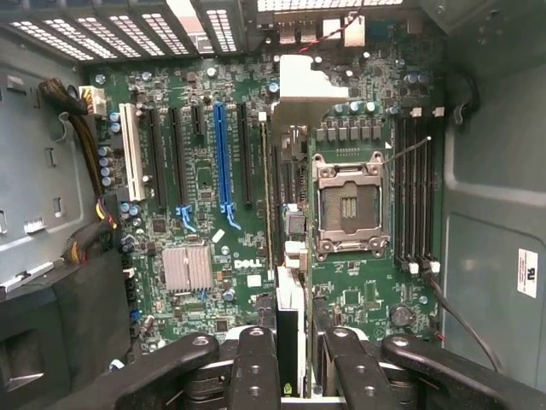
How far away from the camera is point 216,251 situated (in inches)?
12.84

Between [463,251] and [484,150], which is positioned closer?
[484,150]

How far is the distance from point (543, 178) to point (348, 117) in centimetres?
15.6

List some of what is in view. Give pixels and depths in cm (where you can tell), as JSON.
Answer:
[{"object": "CPU socket", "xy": [350, 210], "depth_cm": 32.0}, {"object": "gpu", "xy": [291, 329]}]

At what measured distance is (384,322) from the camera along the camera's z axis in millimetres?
342

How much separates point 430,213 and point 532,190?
108 mm

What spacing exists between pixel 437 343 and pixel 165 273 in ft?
0.930

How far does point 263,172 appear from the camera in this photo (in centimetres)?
31.4

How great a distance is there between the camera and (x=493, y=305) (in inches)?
10.24

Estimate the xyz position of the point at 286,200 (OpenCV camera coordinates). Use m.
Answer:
(0.013, -0.009, 0.317)

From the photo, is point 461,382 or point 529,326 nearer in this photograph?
point 461,382

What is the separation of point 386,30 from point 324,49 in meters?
0.058

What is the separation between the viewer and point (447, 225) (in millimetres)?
318

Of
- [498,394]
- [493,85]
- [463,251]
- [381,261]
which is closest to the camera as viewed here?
[498,394]

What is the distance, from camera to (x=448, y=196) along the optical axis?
315 millimetres

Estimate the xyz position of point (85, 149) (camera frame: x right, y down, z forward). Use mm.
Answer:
(-165, -53, 295)

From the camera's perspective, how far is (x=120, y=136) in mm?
302

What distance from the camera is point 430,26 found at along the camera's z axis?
0.289 metres
